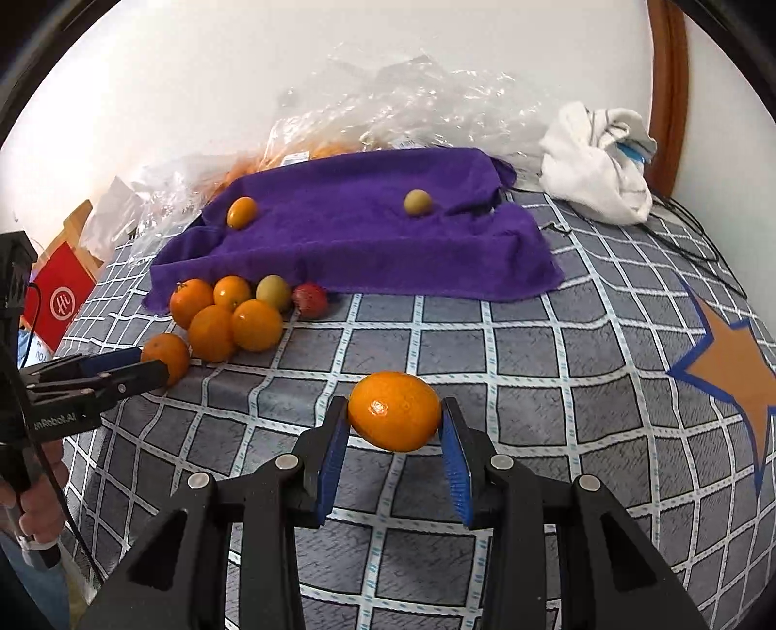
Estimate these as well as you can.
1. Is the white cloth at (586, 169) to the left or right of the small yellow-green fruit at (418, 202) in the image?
right
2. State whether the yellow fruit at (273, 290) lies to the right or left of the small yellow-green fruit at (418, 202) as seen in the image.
left
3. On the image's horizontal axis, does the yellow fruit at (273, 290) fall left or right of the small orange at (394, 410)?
left
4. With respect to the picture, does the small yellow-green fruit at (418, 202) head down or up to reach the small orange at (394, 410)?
down
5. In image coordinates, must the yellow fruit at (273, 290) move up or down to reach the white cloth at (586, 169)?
up
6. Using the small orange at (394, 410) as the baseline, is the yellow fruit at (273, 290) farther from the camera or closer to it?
farther
